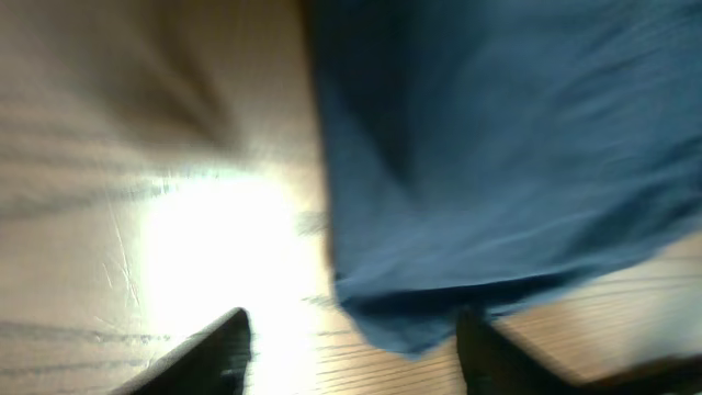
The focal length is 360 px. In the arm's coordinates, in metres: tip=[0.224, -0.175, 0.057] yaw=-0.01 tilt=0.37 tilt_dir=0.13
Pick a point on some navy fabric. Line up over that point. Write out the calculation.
Navy fabric: pixel (510, 108)
Spot straight below the gripper: (296, 219)
Offset right in the picture ≈ 0.103 m
Offset up in the picture ≈ 0.042 m
Picture right, in the arm's axes = (cos(yaw), sin(yaw)) = (cos(-0.01), sin(-0.01)) = (1.000, -0.010)
Picture up, in the arm's axes = (-sin(yaw), cos(yaw)) = (0.010, 1.000)
Move = offset right * picture right + offset up * picture up = 0.103 * (1.000, -0.010) + 0.042 * (0.010, 1.000) = (0.103, 0.041) m
Goal = tip + move = (0.224, -0.175) + (0.103, 0.041) = (0.327, -0.134) m
Distance to move = sqrt(0.103^2 + 0.041^2) = 0.111 m
Lined up before the move (within 0.02 m)? 0.111 >= 0.02, so no
